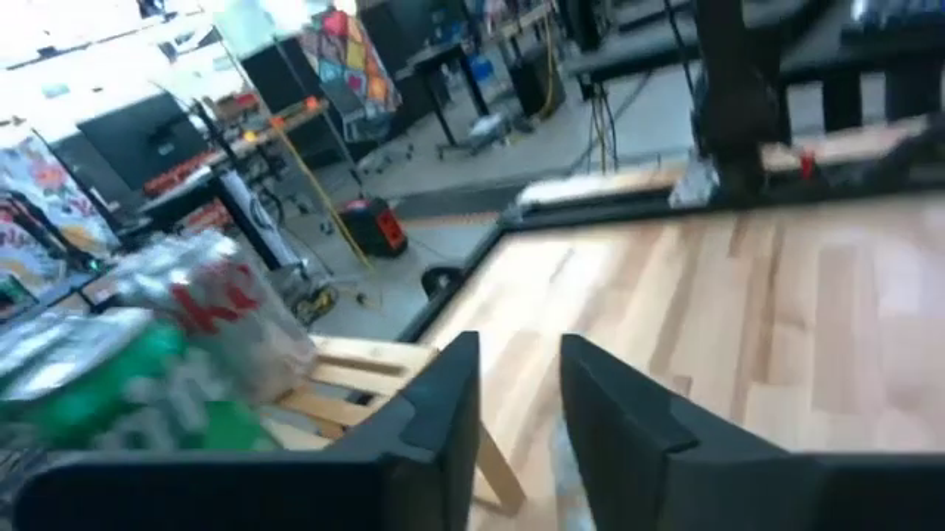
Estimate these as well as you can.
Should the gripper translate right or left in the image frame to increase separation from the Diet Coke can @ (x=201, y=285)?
Right

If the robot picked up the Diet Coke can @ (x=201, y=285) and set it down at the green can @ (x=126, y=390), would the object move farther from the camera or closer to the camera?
Closer

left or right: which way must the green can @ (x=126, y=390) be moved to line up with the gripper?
Right

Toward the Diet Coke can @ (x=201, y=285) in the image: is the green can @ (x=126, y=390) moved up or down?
Up

